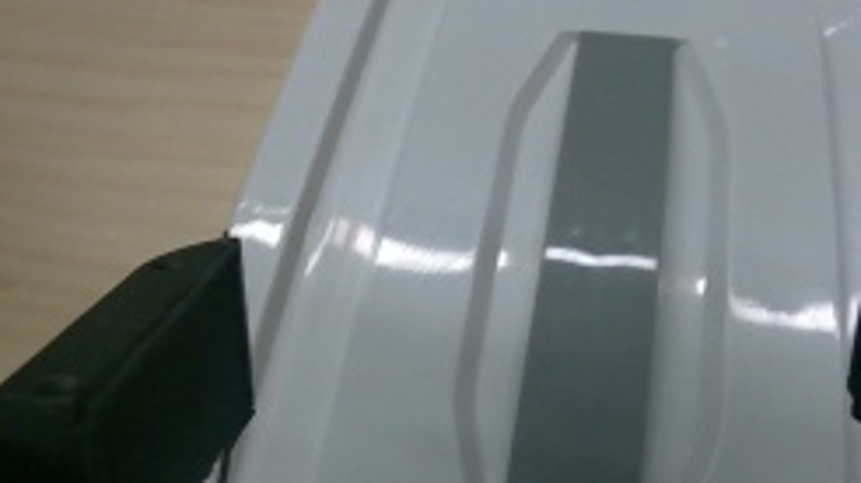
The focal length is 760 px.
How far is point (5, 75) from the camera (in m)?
0.223
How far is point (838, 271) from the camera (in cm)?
16.8
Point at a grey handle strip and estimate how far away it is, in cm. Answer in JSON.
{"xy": [600, 285], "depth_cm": 16.3}
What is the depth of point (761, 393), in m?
0.159
